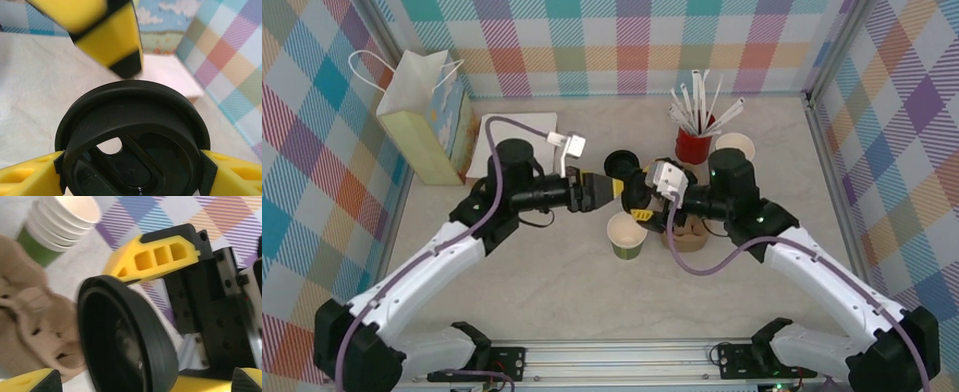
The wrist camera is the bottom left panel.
Are my finger tips less than 4 inches off from the lid near (126, 356)? Return a boolean.
true
